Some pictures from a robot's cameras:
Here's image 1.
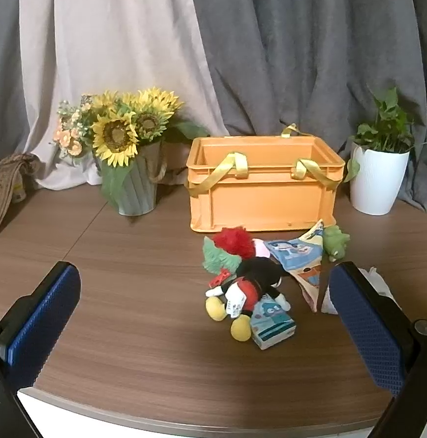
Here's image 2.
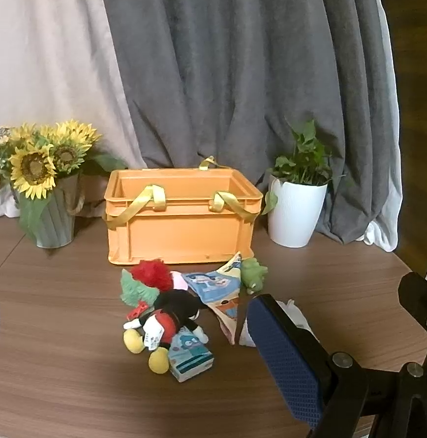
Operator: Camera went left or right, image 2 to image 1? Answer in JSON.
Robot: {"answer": "left"}
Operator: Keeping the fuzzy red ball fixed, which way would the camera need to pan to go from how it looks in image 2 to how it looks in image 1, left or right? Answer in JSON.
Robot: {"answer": "left"}
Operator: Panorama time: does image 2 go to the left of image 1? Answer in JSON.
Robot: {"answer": "no"}
